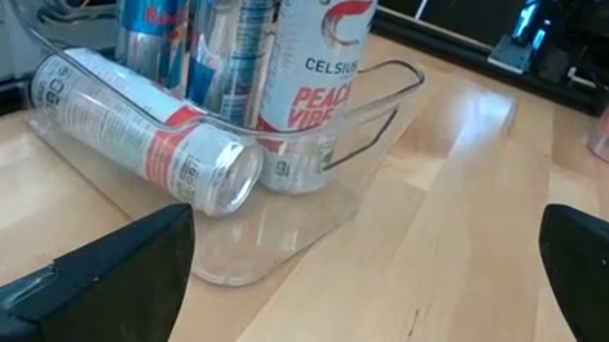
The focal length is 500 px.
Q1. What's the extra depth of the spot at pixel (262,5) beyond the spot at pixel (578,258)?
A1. 23.8 centimetres.

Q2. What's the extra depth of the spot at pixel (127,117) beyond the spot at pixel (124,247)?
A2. 22.3 centimetres.

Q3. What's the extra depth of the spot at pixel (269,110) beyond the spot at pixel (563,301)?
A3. 22.6 centimetres.

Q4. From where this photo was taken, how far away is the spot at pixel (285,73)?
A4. 30.3 centimetres.

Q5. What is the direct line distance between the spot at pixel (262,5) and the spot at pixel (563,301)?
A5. 28.0 centimetres.

